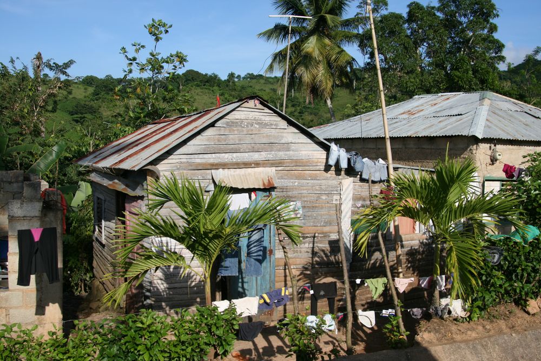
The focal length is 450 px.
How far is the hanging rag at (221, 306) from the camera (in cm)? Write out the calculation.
Edge pixels: (212, 305), (230, 302)
Real size: about 25.1 cm
Size in the image = sqrt((230 - 212)^2 + (305 - 302)^2) = 18 px
Distance from the camera = focal length * real size / size in the image = 450 * 25.1 / 18 = 627.5 cm
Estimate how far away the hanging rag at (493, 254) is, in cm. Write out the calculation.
Edge pixels: (483, 251), (503, 251)
Real size: about 28.9 cm
Size in the image = 503 - 483 = 20 px
Distance from the camera = focal length * real size / size in the image = 450 * 28.9 / 20 = 650.2 cm
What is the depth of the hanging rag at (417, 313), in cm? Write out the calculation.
Edge pixels: (408, 311), (425, 311)
Real size: about 26.5 cm
Size in the image = 425 - 408 = 17 px
Distance from the camera = focal length * real size / size in the image = 450 * 26.5 / 17 = 701.5 cm
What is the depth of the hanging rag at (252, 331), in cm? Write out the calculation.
Edge pixels: (237, 330), (261, 330)
Real size: about 32.6 cm
Size in the image = 261 - 237 = 24 px
Distance from the camera = focal length * real size / size in the image = 450 * 32.6 / 24 = 611.2 cm
